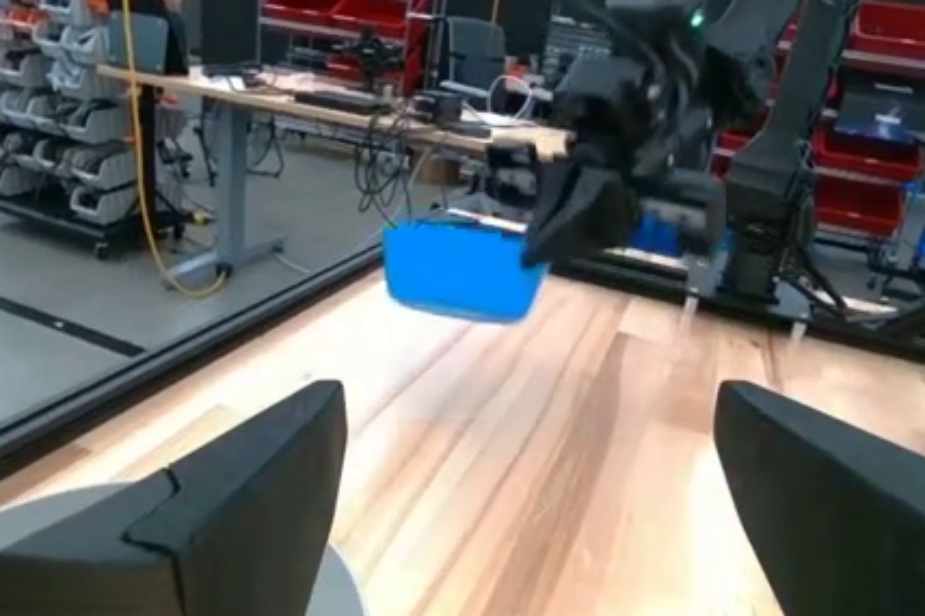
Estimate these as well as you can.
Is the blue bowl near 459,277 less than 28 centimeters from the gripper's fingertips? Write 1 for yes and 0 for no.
0
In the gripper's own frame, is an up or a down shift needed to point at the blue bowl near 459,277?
down
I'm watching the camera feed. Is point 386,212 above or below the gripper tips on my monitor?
above
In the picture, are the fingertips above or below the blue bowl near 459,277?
below
